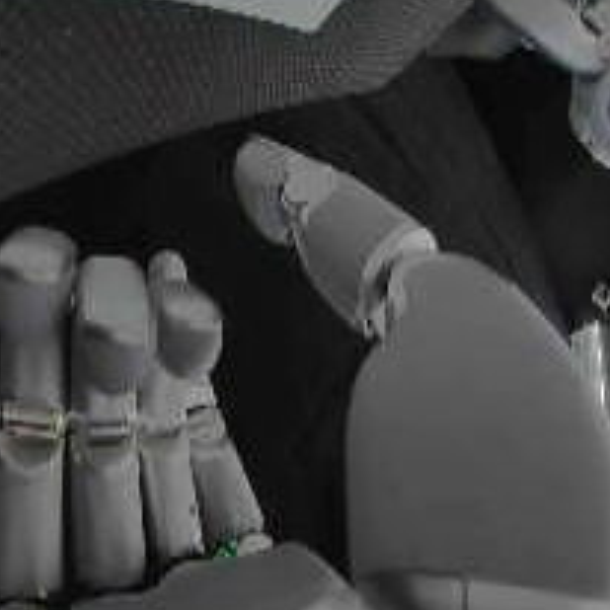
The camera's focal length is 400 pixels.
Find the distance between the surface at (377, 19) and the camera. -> 41.7 centimeters
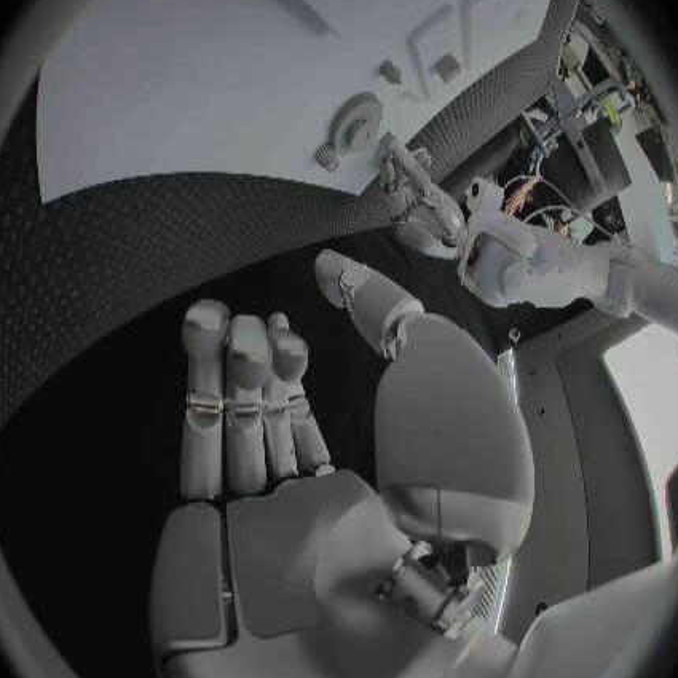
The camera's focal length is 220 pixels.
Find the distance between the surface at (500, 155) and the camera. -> 90.2 centimeters
